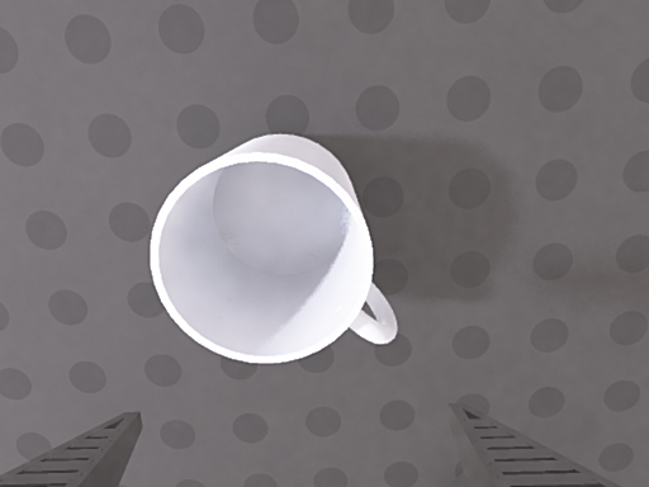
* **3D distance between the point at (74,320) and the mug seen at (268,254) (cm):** 14
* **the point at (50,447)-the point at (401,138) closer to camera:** point at (401,138)
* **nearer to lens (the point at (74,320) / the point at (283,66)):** point at (283,66)
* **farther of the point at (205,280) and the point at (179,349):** point at (179,349)
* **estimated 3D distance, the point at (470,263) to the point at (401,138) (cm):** 9
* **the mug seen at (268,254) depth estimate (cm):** 30
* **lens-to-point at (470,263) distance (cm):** 31
